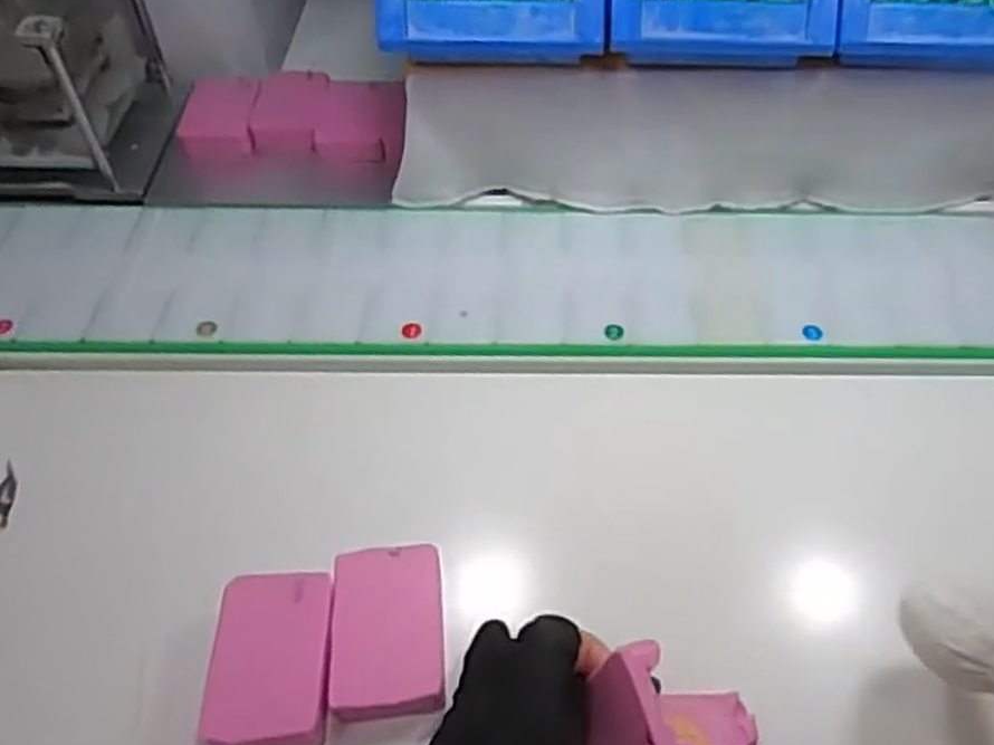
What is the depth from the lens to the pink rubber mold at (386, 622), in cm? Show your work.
Edges: (386, 548), (386, 718)
True size across the view ≈ 7.4 cm
Apparent size = 718 - 548 = 170 px
Focal length ≈ 900 px
Depth = focal length * true size / apparent size = 900 * 7.4 / 170 = 39.2 cm
